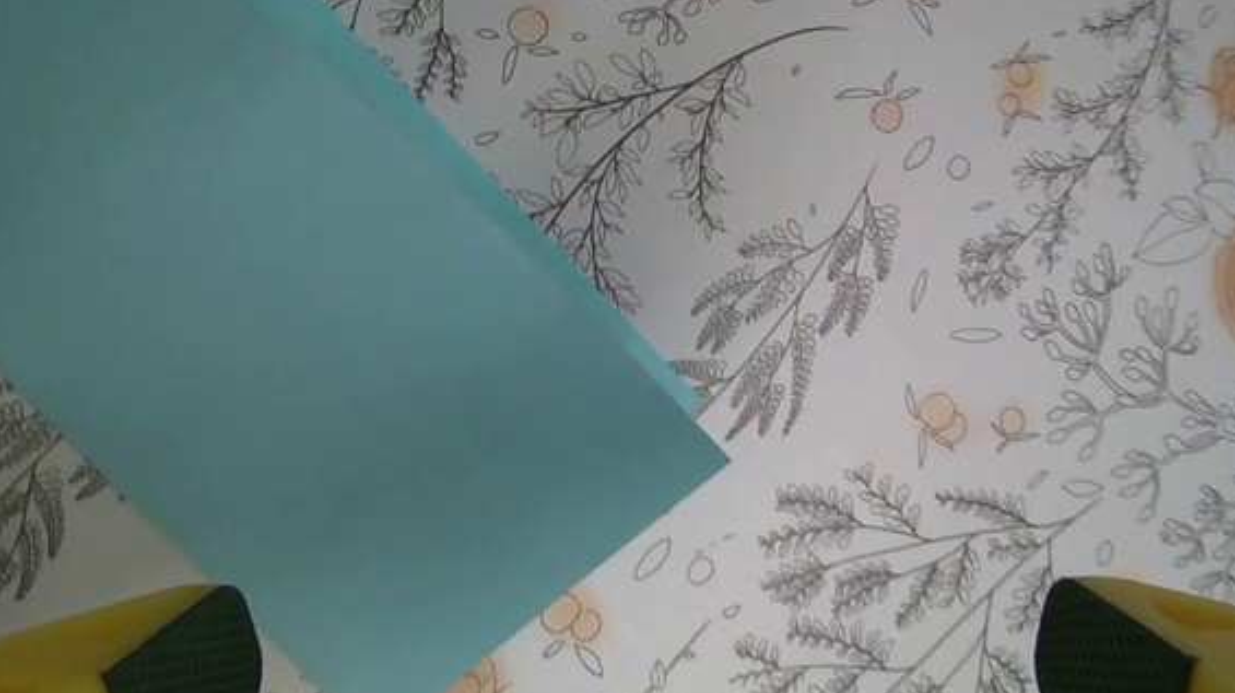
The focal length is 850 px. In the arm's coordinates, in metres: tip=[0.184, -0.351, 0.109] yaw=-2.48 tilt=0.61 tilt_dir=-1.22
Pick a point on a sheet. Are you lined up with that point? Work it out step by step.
Sheet: at (1006, 22)
Where the gripper would land if lowered vertically: (551, 521)
Gap right in the image ≈ 0.118 m
Gap up in the image ≈ 0.122 m
Image right, in the arm's axes = (cos(yaw), sin(yaw)) = (cos(-2.48), sin(-2.48)) = (-0.789, -0.614)
Image up, in the arm's axes = (-sin(yaw), cos(yaw)) = (0.614, -0.789)
Move = gap right × image right + gap up × image up = 0.118 × (-0.789, -0.614) + 0.122 × (0.614, -0.789) = (-0.018, -0.169) m
Target = tip + move = (0.184, -0.351) + (-0.018, -0.169) = (0.166, -0.520) m
Length of the move = √((-0.018)² + (-0.169)²) = 0.170 m
Lined up (within 0.02 m)? 0.170 ≥ 0.02, so no
